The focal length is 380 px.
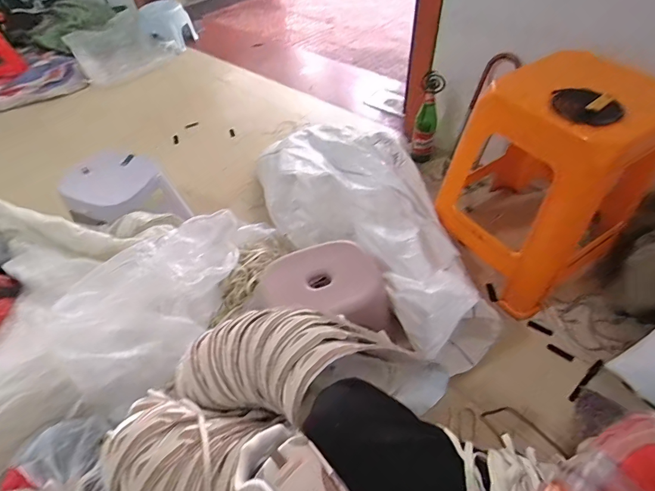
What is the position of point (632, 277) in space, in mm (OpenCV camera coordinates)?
(751, 79, 967)

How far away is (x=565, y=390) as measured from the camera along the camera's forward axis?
90.6cm

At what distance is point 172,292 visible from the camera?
0.82 m

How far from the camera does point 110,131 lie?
1.89 m

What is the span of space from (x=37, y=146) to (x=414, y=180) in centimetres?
184.5

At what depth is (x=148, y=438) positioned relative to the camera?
1.776 feet

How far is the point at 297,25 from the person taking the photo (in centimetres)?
253.1

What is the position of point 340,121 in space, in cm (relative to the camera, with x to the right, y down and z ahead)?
(5.3, -54.5, 166.7)

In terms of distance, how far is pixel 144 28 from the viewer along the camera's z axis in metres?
2.10

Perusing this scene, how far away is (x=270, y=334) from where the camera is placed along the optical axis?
595 mm

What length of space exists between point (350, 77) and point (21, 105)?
1.77 metres

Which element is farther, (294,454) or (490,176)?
(490,176)

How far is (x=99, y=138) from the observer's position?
6.158ft

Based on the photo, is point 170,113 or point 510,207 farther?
point 170,113

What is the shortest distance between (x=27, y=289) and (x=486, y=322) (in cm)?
110.3

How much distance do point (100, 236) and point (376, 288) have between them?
2.332ft

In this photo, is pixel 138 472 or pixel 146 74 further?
pixel 146 74

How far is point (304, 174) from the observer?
1064 millimetres

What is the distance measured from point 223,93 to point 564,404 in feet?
6.06

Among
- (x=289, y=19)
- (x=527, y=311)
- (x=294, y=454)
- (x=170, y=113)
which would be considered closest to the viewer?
(x=294, y=454)

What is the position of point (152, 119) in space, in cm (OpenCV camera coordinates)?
(-90.7, -65.1, 192.6)

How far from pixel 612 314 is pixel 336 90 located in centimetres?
181.0

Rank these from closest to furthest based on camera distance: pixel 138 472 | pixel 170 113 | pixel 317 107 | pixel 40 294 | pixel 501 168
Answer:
pixel 138 472, pixel 40 294, pixel 501 168, pixel 317 107, pixel 170 113
